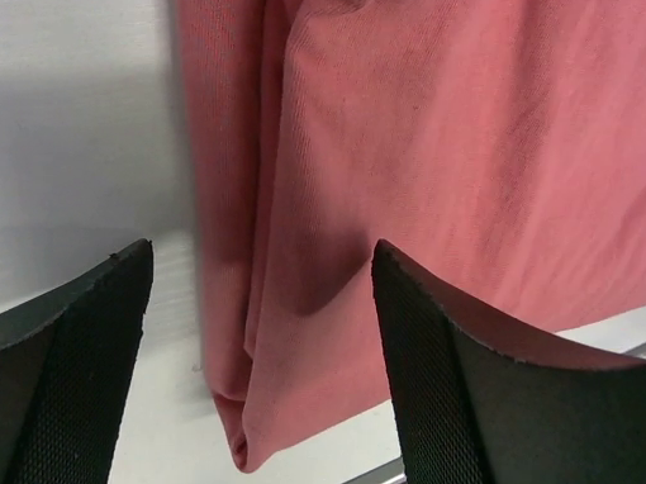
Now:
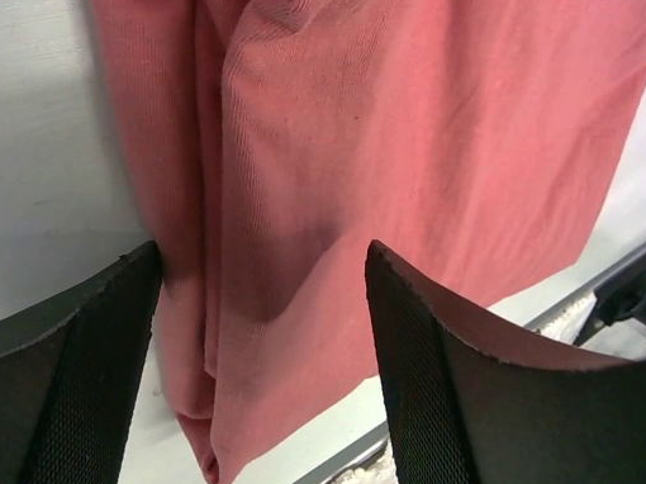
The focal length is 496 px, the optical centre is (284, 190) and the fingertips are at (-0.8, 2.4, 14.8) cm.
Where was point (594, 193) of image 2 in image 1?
out of view
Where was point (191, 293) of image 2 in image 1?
[238, 269]
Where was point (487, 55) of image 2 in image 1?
[560, 59]
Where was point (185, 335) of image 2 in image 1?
[228, 309]
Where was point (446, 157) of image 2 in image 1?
[508, 165]
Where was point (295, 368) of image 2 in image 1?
[334, 357]
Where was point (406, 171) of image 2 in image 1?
[465, 173]
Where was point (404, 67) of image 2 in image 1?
[470, 64]
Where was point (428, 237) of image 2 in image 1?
[484, 248]
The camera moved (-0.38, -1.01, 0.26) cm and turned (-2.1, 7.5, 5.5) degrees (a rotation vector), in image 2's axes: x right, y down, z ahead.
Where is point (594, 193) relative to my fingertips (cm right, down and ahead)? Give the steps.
Same point in image 1: out of view, so can't triangulate
Depth by eye: about 26.4 cm
Right of the camera: about 16.7 cm
Down from the camera: about 0.2 cm
Offset = (right, down, depth) - fingertips = (16.7, 0.2, 26.4) - (-0.8, 2.4, 14.8) = (17.5, -2.2, 11.6) cm
Between the fingers? no
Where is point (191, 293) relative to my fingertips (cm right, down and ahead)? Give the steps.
Same point in image 1: (238, 269)
Lens distortion: small
With the camera's turn undone = (238, 269) rotated by (2.1, -7.5, -5.5) degrees = (179, 259)
Parallax in y = 259 - 293 = -34 px
Pixels from centre = 259 - 190 = 69 px
Depth = (focal length * move down - pixels from centre * move ahead) / parallax = (496 * (-1.01) - 69 * 0.26) / (-34) = (-500.96 - 17.94) / (-34) = -518.9 / (-34) = 15.3 cm
Right of the camera = (x - centre x) * depth / focal length = (191 - 284) * 15.3 / 496 = -2.9 cm
Down from the camera = (y - centre y) * depth / focal length = (293 - 190) * 15.3 / 496 = 3.2 cm
Offset = (right, down, depth) - fingertips = (-2.9, 3.2, 15.3) - (-0.8, 2.4, 14.8) = (-2.1, 0.8, 0.5) cm
Between the fingers? maybe
